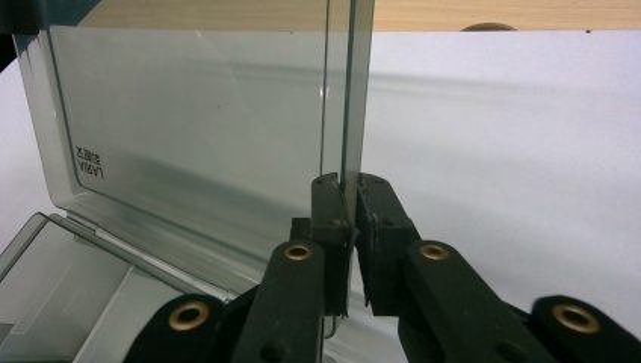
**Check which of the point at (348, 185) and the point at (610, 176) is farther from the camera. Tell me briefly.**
The farther one is the point at (610, 176).

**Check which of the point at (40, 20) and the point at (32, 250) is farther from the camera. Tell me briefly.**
The farther one is the point at (32, 250).

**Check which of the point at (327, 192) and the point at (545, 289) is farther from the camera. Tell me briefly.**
The farther one is the point at (545, 289).

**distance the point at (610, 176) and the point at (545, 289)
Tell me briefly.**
I'd say 62 mm.

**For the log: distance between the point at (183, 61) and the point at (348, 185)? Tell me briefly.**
Roughly 88 mm.

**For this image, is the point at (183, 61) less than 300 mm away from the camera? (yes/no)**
Yes.

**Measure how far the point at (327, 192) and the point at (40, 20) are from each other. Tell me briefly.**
The distance is about 180 mm.

